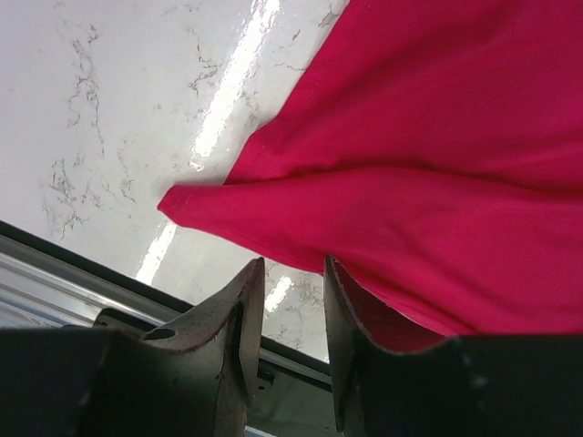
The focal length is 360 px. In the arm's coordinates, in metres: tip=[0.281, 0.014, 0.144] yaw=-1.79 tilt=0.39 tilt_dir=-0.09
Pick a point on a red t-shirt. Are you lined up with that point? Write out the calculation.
Red t-shirt: pixel (401, 155)
Spot straight below the gripper: (302, 162)
Error right in the picture ~ 0.072 m
Error up in the picture ~ 0.005 m
Picture right, in the arm's axes = (cos(yaw), sin(yaw)) = (cos(-1.79), sin(-1.79)) = (-0.217, -0.976)
Picture up, in the arm's axes = (-sin(yaw), cos(yaw)) = (0.976, -0.217)
Move = error right * picture right + error up * picture up = 0.072 * (-0.217, -0.976) + 0.005 * (0.976, -0.217) = (-0.011, -0.071) m
New position = tip + move = (0.281, 0.014) + (-0.011, -0.071) = (0.270, -0.057) m
Distance to move = sqrt((-0.011)**2 + (-0.071)**2) = 0.072 m
Lined up (within 0.02 m)? 0.072 >= 0.02, so no
